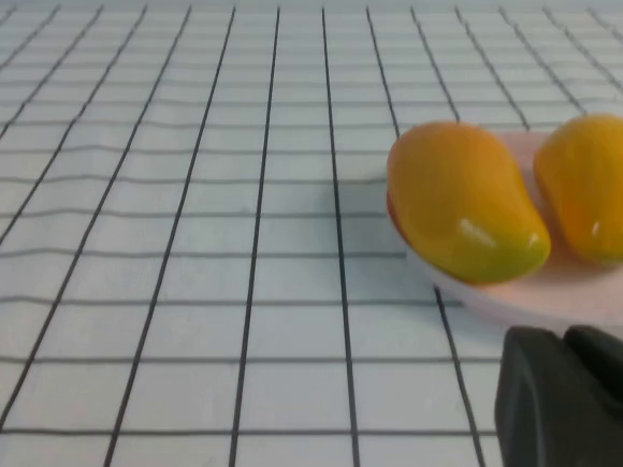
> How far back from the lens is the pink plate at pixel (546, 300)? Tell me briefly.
Somewhere near 32.9 cm.
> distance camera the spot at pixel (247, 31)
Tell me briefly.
Close to 67.5 cm.
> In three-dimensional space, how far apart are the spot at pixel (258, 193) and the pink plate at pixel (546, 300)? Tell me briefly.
Looks like 18.7 cm.
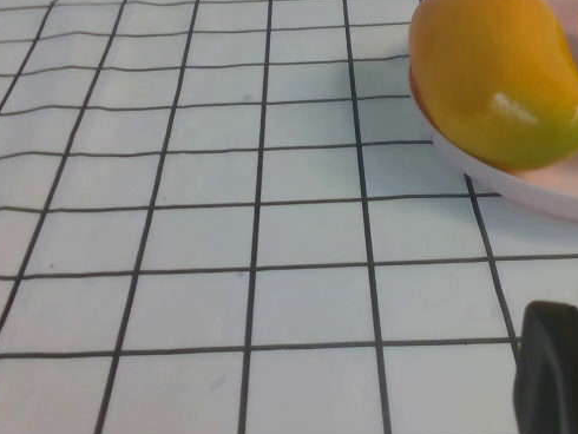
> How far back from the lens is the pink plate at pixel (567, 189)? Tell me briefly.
Somewhere near 31.3 cm.
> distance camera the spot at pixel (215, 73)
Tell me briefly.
Close to 41.4 cm.
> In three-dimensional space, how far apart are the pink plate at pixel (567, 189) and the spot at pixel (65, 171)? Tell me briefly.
Looks like 23.9 cm.
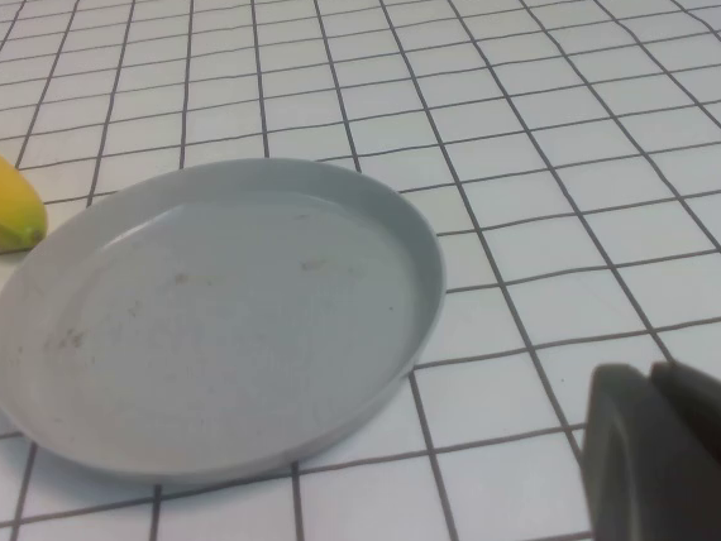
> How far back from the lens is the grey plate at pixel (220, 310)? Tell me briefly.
Somewhere near 34.2 cm.
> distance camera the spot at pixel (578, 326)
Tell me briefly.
Close to 32.0 cm.
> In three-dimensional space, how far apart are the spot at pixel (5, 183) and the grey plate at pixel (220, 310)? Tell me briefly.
Looks like 13.5 cm.
